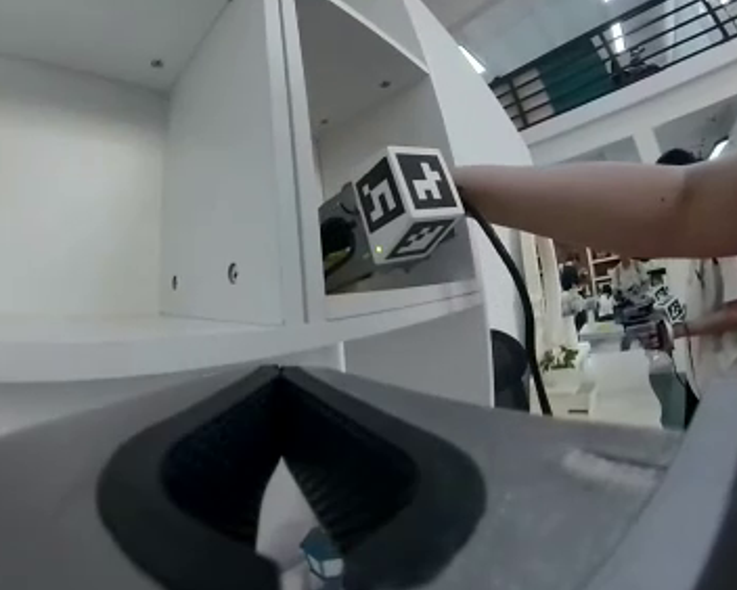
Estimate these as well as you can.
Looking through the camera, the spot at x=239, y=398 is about 9 centimetres away.
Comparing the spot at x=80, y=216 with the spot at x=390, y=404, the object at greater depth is the spot at x=80, y=216.
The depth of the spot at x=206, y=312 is 23 centimetres.
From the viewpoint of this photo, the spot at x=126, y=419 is 6 centimetres away.
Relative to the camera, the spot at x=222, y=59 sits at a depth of 20 centimetres.
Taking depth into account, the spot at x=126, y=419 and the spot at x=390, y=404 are 7 centimetres apart.
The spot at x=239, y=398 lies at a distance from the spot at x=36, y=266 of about 32 centimetres.
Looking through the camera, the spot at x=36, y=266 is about 21 centimetres away.
